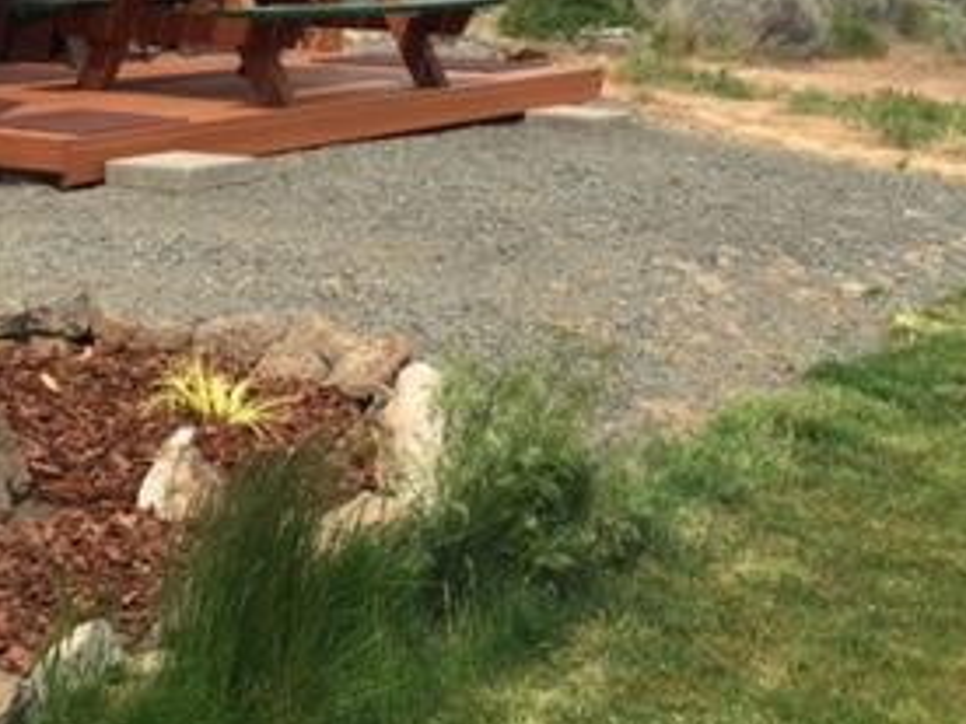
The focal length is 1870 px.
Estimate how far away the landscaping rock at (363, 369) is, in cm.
444.1
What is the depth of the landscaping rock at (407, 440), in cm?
398.1
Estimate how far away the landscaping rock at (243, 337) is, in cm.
463.7
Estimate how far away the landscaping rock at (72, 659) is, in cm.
290.3
